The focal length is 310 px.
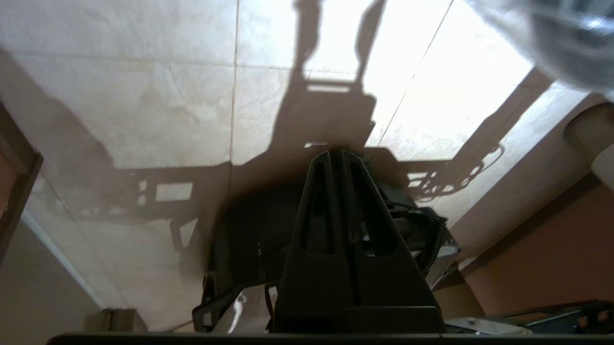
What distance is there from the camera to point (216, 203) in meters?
0.685

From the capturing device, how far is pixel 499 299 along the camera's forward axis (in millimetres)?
1334

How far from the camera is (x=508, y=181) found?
93.8cm

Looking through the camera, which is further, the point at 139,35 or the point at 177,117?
the point at 177,117

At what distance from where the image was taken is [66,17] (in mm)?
361

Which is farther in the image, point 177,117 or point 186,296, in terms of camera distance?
point 186,296

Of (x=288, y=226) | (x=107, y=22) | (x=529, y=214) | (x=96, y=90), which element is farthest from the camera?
(x=529, y=214)

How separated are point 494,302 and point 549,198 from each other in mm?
535

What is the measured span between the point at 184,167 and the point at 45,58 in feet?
0.838

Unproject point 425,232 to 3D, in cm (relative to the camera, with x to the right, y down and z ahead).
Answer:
(19.9, 9.4, 50.8)

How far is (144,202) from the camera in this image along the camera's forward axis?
2.073 feet

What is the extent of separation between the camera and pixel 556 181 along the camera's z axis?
1022 mm

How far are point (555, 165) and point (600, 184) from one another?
24.2 centimetres

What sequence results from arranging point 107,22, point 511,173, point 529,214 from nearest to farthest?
point 107,22
point 511,173
point 529,214

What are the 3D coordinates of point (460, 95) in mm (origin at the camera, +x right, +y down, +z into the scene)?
(306, -156, 604)

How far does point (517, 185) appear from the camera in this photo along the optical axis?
3.186 ft

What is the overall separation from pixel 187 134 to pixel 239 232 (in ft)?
0.661

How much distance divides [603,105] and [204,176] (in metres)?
0.931

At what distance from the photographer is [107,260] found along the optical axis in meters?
0.753

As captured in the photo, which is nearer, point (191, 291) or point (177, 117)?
point (177, 117)

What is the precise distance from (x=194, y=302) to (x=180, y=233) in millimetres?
434

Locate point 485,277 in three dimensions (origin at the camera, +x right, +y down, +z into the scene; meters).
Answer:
(0.823, 0.466, 1.395)

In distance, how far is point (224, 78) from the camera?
18.26 inches
